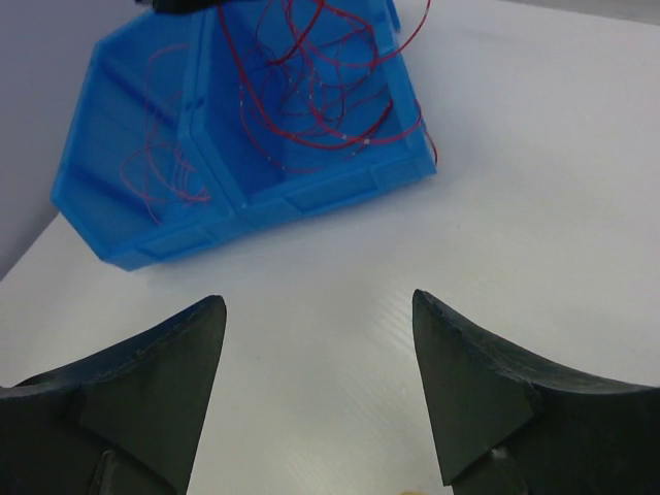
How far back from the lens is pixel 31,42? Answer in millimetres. 459
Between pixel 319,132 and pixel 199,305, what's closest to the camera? pixel 199,305
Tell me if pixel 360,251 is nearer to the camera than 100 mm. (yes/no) no
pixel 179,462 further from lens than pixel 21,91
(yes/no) no
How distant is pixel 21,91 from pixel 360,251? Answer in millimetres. 456
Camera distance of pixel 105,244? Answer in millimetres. 362
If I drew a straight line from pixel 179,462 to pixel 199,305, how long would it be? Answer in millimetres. 44
